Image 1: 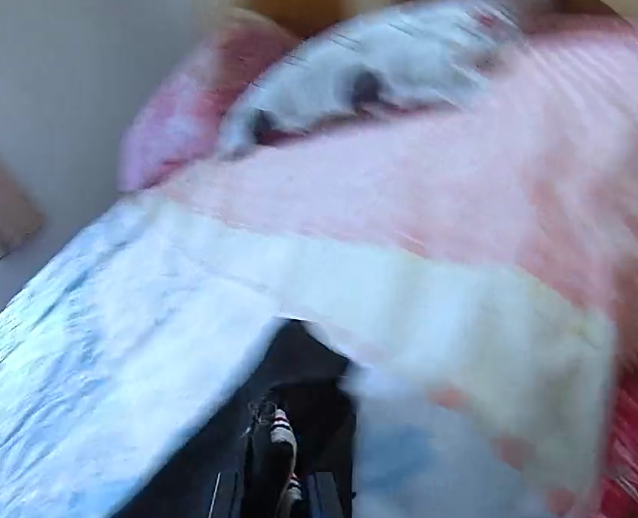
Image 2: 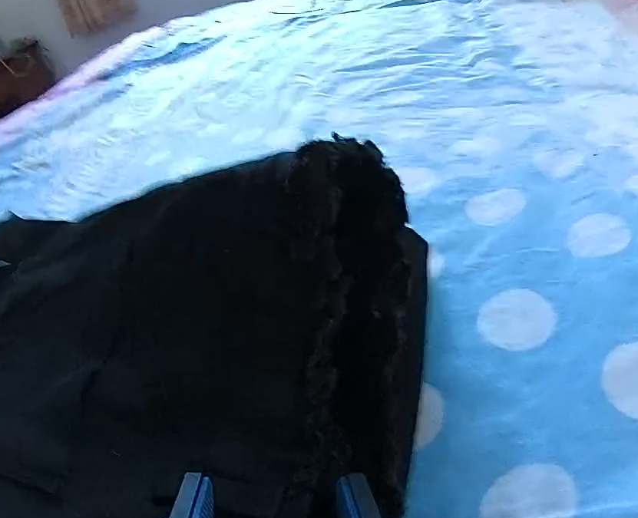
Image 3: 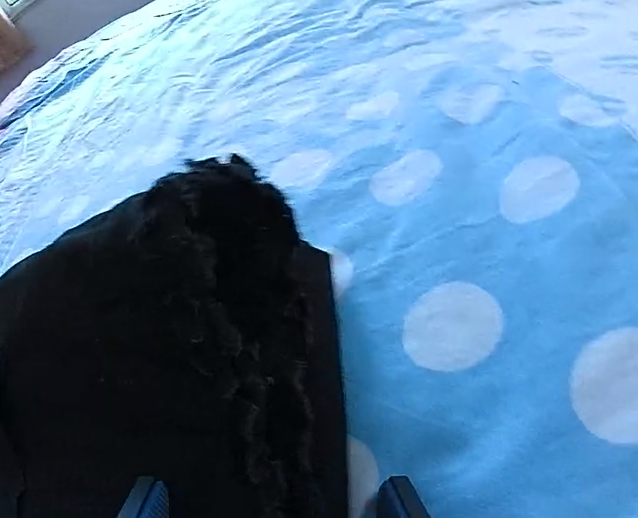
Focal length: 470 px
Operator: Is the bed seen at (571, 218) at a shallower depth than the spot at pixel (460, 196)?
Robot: Yes.
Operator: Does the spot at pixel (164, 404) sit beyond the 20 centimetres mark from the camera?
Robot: No.
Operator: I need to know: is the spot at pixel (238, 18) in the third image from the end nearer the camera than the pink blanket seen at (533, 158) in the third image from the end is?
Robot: No.
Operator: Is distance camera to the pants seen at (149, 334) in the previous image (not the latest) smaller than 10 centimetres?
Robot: No.
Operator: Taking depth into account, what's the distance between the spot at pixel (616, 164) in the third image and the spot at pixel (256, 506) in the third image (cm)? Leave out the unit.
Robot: 15.5
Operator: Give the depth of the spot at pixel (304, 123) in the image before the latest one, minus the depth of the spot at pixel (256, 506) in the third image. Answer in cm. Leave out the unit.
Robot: 27.2
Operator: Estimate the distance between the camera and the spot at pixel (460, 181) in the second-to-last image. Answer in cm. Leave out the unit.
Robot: 25.1
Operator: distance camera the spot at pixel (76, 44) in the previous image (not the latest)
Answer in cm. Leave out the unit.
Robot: 218.4
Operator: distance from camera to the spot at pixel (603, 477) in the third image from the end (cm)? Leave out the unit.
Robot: 13.4
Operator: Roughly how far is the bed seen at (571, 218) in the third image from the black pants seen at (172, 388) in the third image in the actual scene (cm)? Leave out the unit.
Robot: 12.9
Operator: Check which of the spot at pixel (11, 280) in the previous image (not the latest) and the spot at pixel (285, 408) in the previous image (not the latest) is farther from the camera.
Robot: spot at pixel (11, 280) in the previous image (not the latest)
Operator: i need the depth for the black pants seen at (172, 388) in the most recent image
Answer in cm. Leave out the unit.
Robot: 11.5
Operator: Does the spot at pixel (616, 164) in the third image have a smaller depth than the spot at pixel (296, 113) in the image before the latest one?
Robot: Yes.
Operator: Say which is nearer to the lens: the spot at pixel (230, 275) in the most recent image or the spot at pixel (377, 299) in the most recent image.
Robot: spot at pixel (230, 275) in the most recent image
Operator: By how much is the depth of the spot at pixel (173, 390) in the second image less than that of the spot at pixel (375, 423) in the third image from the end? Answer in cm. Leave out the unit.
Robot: 3.6
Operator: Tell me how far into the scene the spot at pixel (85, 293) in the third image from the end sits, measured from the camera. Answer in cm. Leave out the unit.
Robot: 77.7
